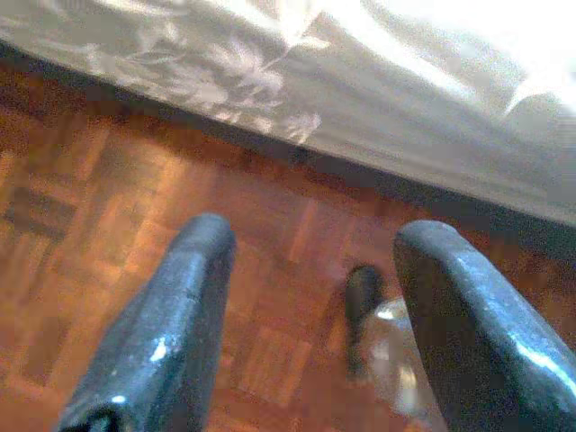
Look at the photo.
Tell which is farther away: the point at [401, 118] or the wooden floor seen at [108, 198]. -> The wooden floor seen at [108, 198]
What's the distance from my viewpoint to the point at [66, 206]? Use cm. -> 70.4 cm
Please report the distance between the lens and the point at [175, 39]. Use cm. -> 34.6 cm
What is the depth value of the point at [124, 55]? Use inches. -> 15.8 in
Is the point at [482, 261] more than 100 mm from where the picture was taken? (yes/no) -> No
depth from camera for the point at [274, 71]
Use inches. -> 13.5 in
